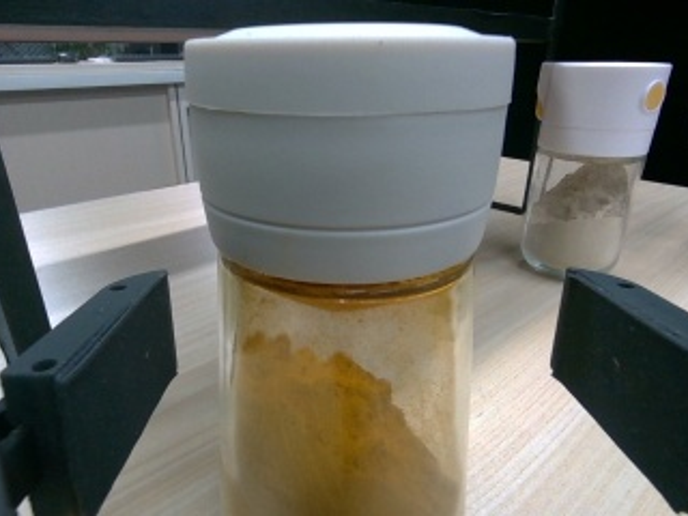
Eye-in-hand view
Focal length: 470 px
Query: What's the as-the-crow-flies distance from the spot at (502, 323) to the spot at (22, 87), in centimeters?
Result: 145 cm
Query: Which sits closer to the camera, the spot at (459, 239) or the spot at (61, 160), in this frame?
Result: the spot at (459, 239)
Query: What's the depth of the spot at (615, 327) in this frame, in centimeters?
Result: 8 cm
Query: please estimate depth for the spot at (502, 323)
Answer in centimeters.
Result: 24 cm
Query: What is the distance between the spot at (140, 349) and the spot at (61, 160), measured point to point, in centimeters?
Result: 154 cm
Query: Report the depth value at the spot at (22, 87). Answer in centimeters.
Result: 122 cm
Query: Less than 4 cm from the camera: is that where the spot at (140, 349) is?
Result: no
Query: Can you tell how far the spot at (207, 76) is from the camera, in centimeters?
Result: 6 cm
